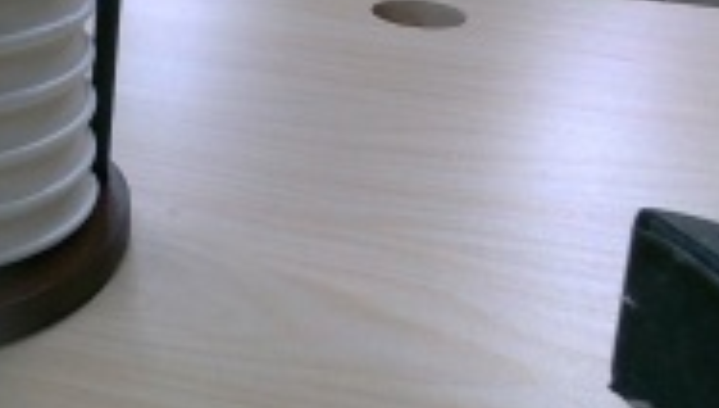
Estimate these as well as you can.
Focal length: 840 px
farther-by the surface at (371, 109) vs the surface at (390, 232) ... 7.9 cm
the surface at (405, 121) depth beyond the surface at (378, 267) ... 9.0 cm
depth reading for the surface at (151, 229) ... 24.1 cm
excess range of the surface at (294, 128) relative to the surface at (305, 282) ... 8.3 cm
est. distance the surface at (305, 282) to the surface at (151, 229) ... 5.0 cm
